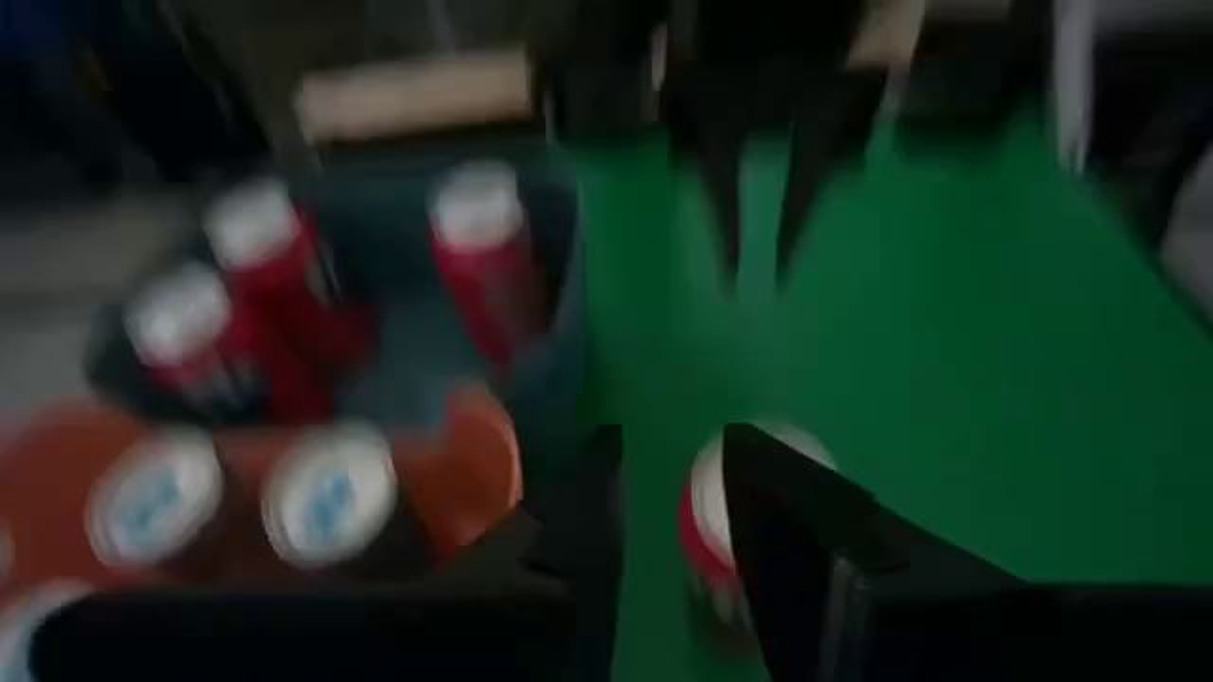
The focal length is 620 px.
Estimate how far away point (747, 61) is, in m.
0.218
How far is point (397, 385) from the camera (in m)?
0.408
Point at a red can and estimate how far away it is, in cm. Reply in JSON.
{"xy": [478, 216], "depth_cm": 31.9}
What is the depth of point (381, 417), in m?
0.394
